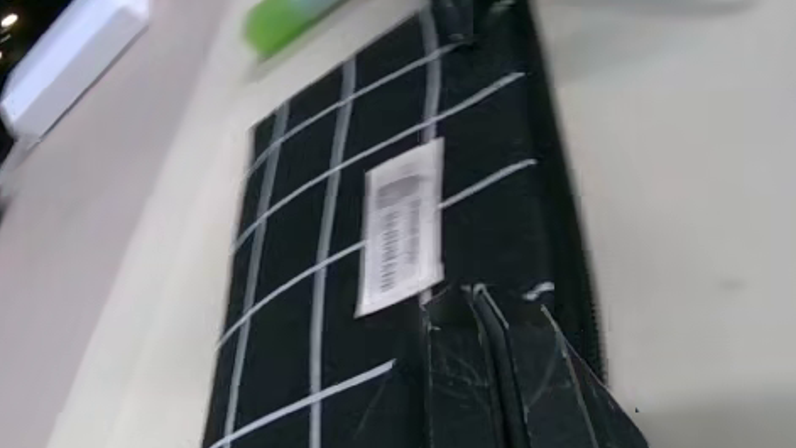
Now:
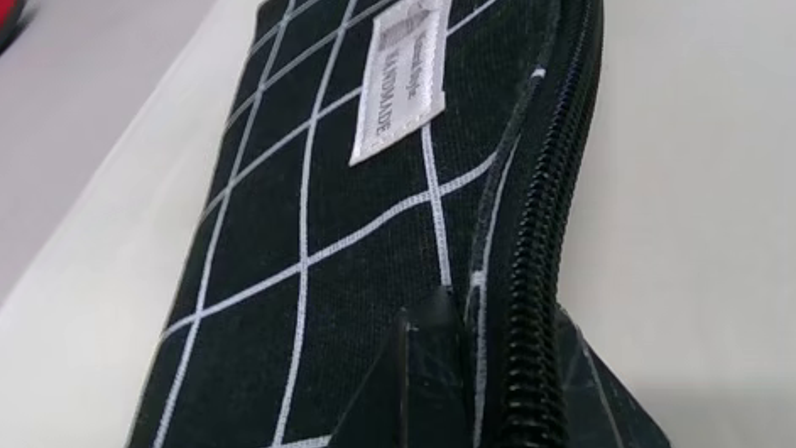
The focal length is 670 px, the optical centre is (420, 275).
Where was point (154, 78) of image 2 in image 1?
[120, 268]
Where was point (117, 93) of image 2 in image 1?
[91, 286]
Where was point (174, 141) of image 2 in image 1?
[145, 333]
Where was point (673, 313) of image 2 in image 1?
out of view
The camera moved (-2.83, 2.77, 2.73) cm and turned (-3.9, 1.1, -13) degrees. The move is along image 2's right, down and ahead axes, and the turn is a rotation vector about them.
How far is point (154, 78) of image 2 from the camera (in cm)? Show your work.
In image 1: (120, 268)
Lens distortion: small
With the camera's turn undone = (120, 268) rotated by (3.9, -1.1, 13) degrees = (117, 152)
Disparity in y = 152 − 78 = 74 px
Pixels from centre = 152 − 275 = -123 px
Depth = (focal length × move down − pixels from centre × move ahead) / disparity = (670 × 2.77 − (-123) × 2.73) / 74 = (1855.9 − (-335.79)) / 74 = 2191.69 / 74 = 29.6 cm
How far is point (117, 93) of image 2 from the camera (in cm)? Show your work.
In image 1: (91, 286)
Lens distortion: small
With the camera's turn undone = (91, 286) rotated by (3.9, -1.1, 13) degrees = (85, 164)
Disparity in y = 164 − 93 = 71 px
Pixels from centre = 164 − 275 = -111 px
Depth = (focal length × move down − pixels from centre × move ahead) / disparity = (670 × 2.77 − (-111) × 2.73) / 71 = (1855.9 − (-303.03)) / 71 = 2158.93 / 71 = 30.4 cm
